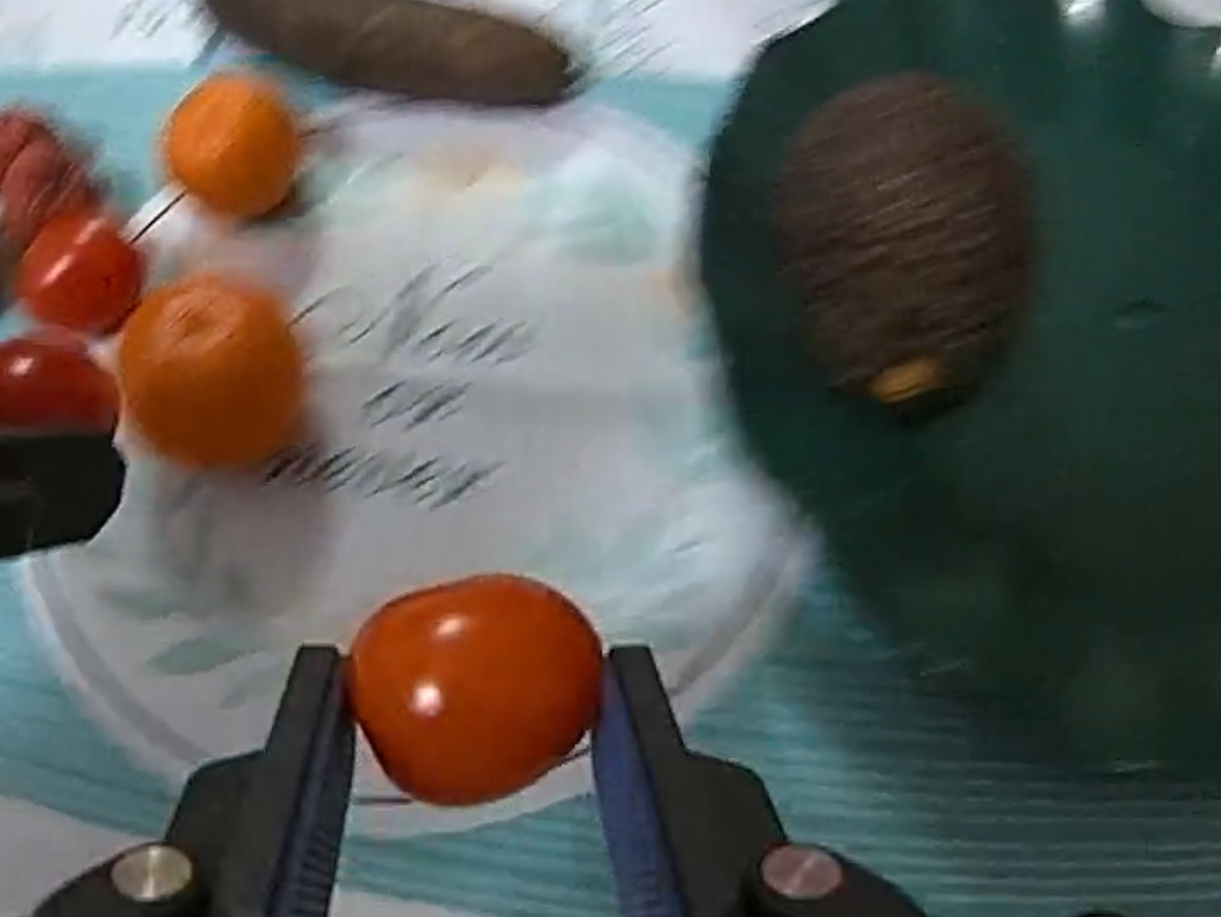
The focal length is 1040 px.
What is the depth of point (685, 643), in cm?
20.5
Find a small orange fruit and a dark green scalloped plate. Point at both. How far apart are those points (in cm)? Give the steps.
Small orange fruit: pixel (208, 352), depth ~ 21.5 cm
Dark green scalloped plate: pixel (1091, 552), depth ~ 19.5 cm
Offset in the image plane ~ 19.6 cm
Depth offset = 21.5 - 19.5 = 2.0 cm
Straight-line distance = sqrt(offset in the image plane**2 + depth offset**2) = sqrt(19.6**2 + 2.0**2) = 19.7 cm
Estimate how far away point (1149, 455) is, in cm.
20.3
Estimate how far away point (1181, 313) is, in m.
0.219
